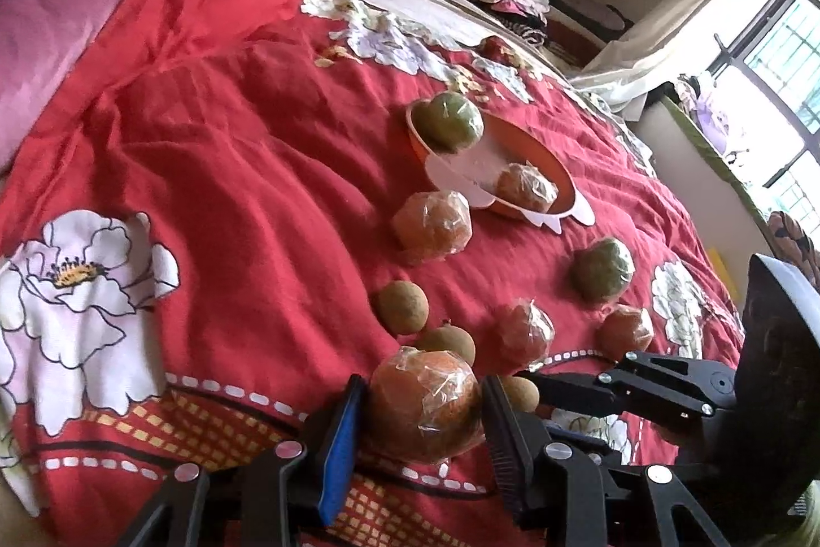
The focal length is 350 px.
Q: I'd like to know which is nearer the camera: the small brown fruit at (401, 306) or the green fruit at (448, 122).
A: I'd say the small brown fruit.
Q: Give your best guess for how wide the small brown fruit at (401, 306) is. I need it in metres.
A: My estimate is 0.023 m.
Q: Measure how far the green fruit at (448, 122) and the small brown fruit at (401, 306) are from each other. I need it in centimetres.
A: Looks like 15.4 cm.
